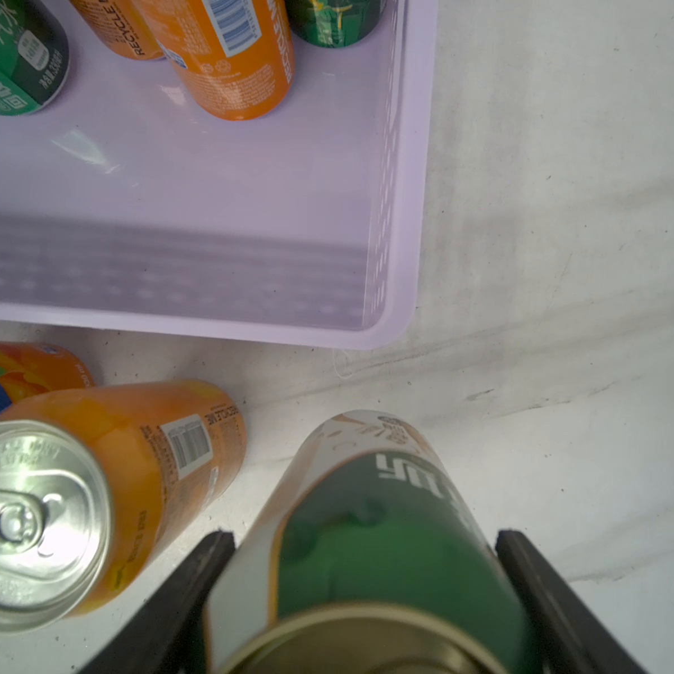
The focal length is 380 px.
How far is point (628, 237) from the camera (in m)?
0.227
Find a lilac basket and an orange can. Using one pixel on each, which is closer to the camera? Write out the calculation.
Lilac basket: at (122, 212), depth ≈ 22.3 cm
Orange can: at (66, 490), depth ≈ 10.6 cm
Compare the depths: 10.6 < 22.3
Answer: orange can
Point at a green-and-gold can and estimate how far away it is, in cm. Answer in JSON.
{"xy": [328, 22], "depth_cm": 20.4}
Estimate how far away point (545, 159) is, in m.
0.228
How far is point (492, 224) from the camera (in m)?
0.226
